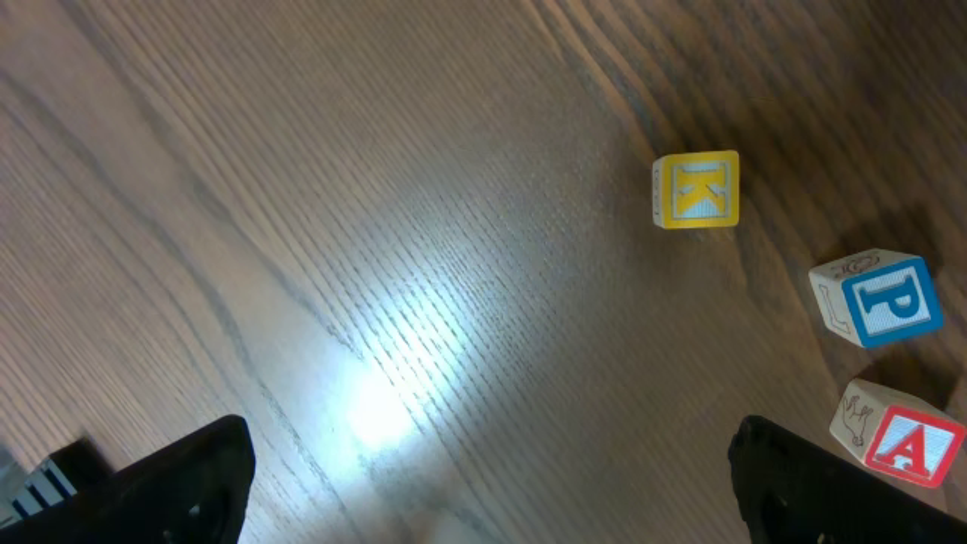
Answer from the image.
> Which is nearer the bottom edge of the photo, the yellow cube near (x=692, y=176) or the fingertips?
the fingertips
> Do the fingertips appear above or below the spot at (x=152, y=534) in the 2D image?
above
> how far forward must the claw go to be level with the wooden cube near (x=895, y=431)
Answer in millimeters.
79 mm
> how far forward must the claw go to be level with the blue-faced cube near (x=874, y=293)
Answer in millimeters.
98 mm
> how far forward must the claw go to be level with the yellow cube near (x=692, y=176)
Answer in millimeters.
125 mm
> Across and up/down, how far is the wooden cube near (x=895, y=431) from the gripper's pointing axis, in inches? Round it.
7 in to the right and 3 in down
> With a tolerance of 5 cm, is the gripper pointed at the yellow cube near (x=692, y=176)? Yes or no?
no
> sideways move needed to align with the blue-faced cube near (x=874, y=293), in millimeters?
153 mm to the right
